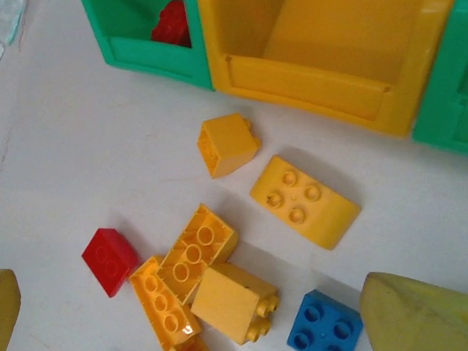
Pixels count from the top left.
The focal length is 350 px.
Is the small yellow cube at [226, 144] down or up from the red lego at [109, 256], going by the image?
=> up
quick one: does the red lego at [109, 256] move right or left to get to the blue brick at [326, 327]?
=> right
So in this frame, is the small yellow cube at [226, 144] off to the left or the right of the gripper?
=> right
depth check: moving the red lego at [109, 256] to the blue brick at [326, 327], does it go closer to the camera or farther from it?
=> closer
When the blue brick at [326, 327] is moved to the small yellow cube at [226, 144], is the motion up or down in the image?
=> up
